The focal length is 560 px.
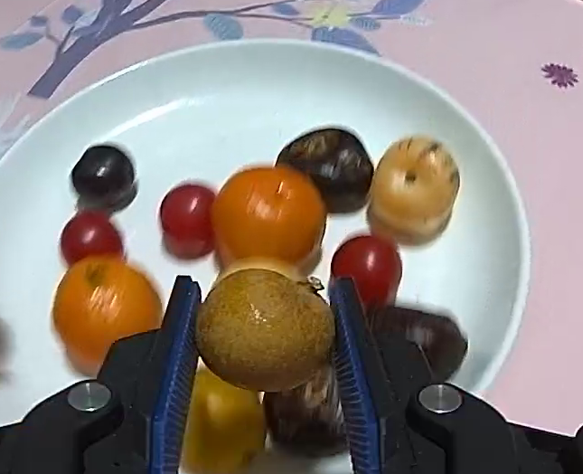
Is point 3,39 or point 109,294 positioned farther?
point 3,39

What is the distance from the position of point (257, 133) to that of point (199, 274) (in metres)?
0.09

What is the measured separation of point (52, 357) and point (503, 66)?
12.49 inches

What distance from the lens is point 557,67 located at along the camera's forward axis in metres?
0.34

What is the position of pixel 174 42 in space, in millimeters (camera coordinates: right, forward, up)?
(-85, 379, 140)

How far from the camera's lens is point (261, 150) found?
0.29 m

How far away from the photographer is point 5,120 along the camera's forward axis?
339 mm

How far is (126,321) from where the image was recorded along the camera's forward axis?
0.20 m

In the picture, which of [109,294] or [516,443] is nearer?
[516,443]

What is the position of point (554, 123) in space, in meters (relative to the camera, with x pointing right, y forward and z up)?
(0.158, 0.301, 0.063)

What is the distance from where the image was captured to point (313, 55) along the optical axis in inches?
11.78

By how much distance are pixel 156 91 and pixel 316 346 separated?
0.24 m

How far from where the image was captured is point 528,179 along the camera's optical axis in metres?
0.28

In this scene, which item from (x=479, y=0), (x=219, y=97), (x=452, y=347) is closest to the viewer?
(x=452, y=347)

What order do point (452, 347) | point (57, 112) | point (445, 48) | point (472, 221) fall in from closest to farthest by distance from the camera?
1. point (452, 347)
2. point (472, 221)
3. point (57, 112)
4. point (445, 48)

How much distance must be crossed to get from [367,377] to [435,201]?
15.1 centimetres

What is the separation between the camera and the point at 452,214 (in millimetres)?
247

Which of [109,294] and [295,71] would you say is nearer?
[109,294]

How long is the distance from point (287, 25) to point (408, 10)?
93 millimetres

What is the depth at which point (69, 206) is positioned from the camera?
0.908 feet

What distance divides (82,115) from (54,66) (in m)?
0.12

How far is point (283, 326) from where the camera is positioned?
10.8 centimetres

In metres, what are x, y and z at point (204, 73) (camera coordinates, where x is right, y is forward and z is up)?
(-0.050, 0.309, 0.094)
